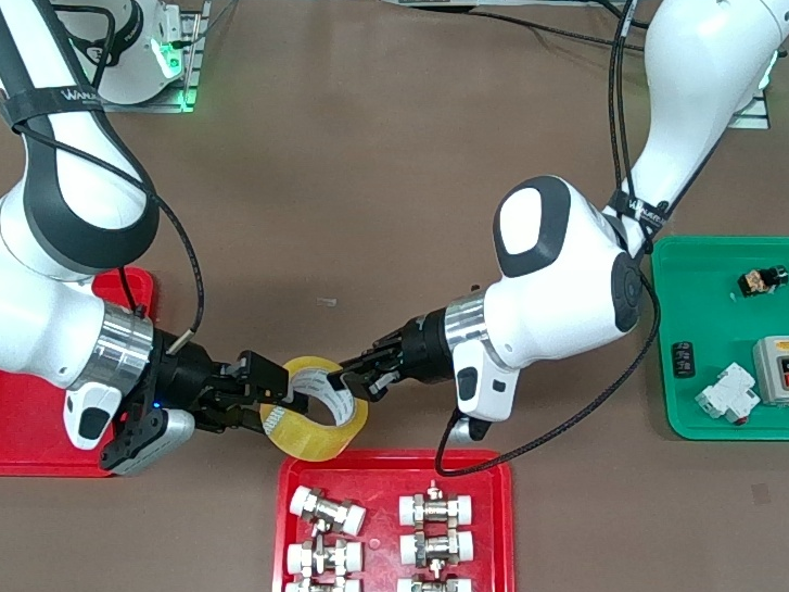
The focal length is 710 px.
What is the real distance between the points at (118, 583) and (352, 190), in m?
0.713
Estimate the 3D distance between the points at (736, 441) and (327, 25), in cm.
101.5
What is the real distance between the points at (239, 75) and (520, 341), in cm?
90.8
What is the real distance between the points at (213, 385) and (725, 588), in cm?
76.7
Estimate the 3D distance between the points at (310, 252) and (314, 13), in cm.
49.3
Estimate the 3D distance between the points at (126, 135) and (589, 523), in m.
1.018
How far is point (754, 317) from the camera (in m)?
1.134
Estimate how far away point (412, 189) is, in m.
1.216
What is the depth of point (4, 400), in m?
1.090
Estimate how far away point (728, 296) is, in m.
1.145
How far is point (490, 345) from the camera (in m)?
0.665
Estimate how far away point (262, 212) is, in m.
1.200
